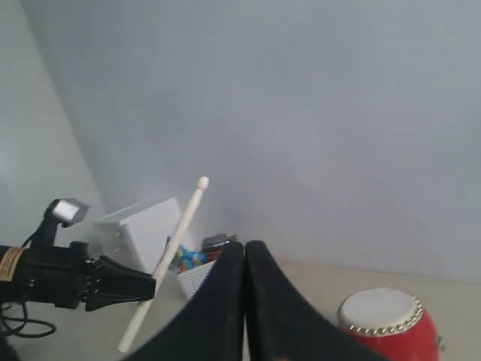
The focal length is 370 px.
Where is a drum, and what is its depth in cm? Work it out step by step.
Pixel: (388, 320)
Edge pixels: (339, 324), (434, 324)
Span in the image = 434 - 339 = 95 px
Actual span ≈ 13.2 cm
Depth = focal length * actual span / span in the image = 370 * 13.2 / 95 = 51.4 cm
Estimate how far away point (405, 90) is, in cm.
69.0
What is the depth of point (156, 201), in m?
1.601
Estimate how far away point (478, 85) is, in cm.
60.2
